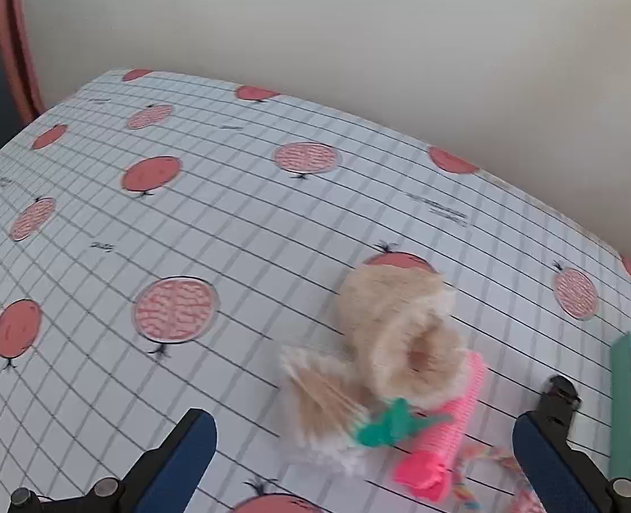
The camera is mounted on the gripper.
Question: how about the spot at pixel [174, 291], is it farther than 0.2m from the camera
(yes/no)
Answer: yes

Question: Which one is more in the foreground, the spot at pixel [87, 286] or the spot at pixel [413, 330]?
Answer: the spot at pixel [413, 330]

Question: Is it the case that the spot at pixel [565, 393] lies farther from the camera than the spot at pixel [554, 475]? (yes/no)
Answer: yes

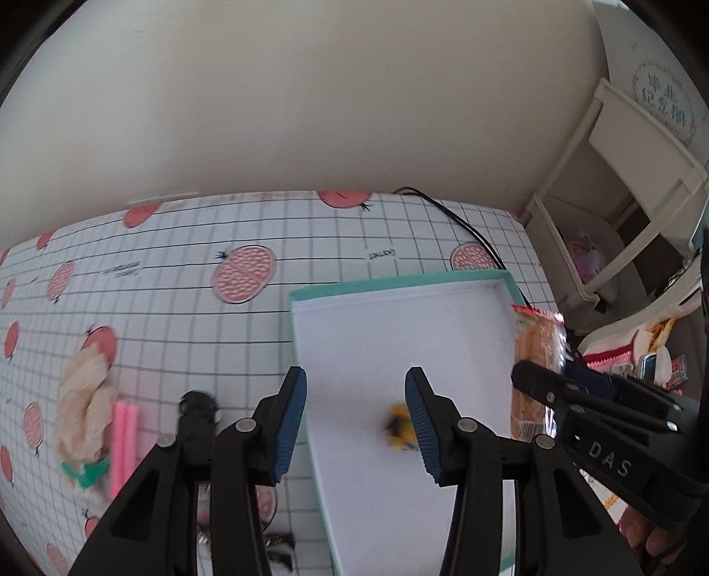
Question: how about the spot at pixel [423, 519], is it farther than 0.3m from the camera
(yes/no)
Answer: no

Question: Which one is more in the foreground, the spot at pixel [351, 452] or the spot at pixel [157, 247]?
Answer: the spot at pixel [351, 452]

Question: Is it the case that the spot at pixel [364, 521] lies farther from the camera than the spot at pixel [175, 257]? (yes/no)
Answer: no

